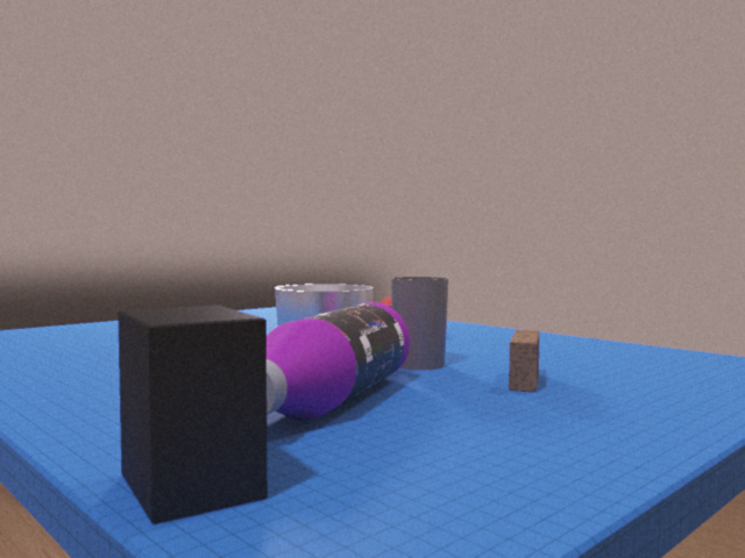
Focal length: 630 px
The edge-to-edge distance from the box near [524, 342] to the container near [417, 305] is 5.9 cm.
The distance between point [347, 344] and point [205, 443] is 14.6 cm.
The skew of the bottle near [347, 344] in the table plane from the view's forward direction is 21°.
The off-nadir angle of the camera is 86°.
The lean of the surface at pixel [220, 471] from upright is 0°.
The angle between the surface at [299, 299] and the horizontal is 89°.
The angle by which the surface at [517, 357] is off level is 90°.
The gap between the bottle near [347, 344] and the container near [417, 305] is 3.7 cm.
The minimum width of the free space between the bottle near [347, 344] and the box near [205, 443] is 1.8 cm.
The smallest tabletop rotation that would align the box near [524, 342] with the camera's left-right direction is 74°.
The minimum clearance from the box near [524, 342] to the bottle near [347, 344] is 7.6 cm.
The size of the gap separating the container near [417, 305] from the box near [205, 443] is 23.9 cm.
